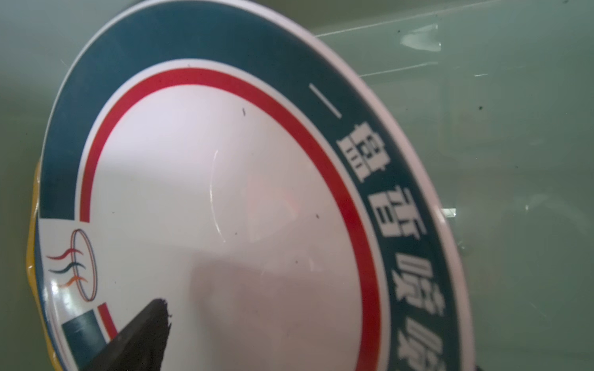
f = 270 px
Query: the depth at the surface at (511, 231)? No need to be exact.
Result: 12 cm
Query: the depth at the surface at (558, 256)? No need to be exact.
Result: 12 cm
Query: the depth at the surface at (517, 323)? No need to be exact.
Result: 13 cm
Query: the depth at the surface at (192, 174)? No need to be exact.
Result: 11 cm
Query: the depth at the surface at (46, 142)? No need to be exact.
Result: 12 cm
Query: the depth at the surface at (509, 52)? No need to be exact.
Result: 11 cm
